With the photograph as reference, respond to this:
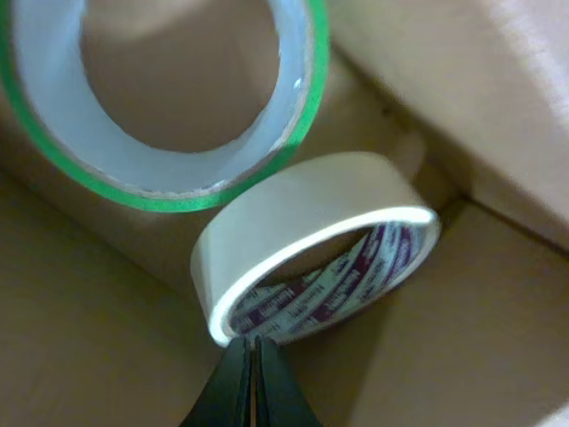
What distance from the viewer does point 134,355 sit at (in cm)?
14.1

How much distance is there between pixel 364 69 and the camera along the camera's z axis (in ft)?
0.497

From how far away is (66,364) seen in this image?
11.8 centimetres

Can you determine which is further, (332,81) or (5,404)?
(332,81)

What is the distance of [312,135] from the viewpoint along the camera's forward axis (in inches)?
6.67

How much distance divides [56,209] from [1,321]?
6.4 centimetres

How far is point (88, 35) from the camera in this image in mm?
141

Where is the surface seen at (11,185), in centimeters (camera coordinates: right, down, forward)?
(-11.2, -1.2, 15.2)

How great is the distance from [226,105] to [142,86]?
0.034 metres

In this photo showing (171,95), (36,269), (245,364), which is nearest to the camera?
(245,364)

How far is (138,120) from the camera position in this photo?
156 millimetres

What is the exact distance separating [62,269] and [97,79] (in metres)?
0.075

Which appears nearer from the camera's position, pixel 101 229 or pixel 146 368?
pixel 146 368

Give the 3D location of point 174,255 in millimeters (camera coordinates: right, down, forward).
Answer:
(-52, 19, 180)

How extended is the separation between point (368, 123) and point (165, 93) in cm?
8.6

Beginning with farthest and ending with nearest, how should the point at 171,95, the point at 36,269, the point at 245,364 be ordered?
the point at 171,95 → the point at 36,269 → the point at 245,364

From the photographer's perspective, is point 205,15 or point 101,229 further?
point 101,229

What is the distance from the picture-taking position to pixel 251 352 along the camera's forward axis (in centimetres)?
8.7

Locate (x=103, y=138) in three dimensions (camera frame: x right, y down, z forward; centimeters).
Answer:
(-6.8, -2.8, 14.0)

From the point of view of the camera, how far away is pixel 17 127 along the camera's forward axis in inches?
5.86

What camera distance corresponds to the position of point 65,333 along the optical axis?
0.410 feet

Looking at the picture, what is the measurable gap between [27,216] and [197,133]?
75mm

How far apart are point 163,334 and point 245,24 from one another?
12.9cm
